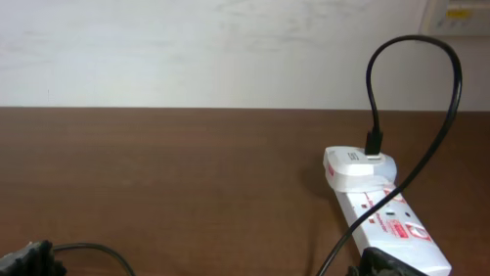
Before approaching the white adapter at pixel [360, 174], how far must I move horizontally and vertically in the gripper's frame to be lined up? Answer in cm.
It's 16.2 centimetres right and 10.0 centimetres down in the gripper's frame.

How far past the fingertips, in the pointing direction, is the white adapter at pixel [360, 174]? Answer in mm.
225 millimetres forward.

